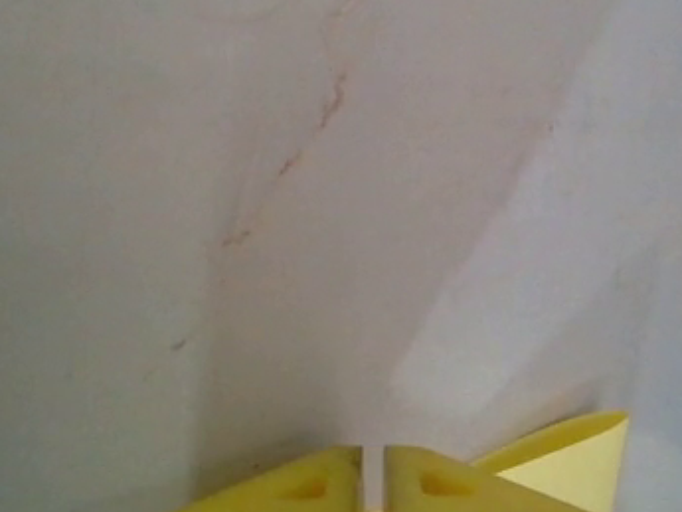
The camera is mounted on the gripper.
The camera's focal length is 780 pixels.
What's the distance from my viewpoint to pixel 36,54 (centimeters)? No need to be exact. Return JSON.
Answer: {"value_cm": 6}
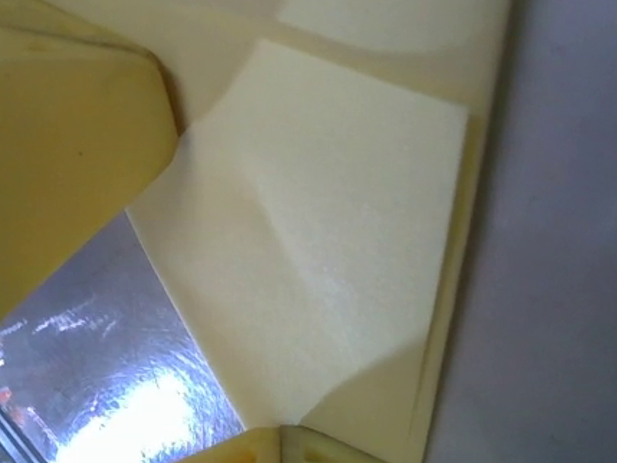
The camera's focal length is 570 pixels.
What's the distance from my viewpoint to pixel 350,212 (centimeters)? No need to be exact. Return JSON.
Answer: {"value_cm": 7}
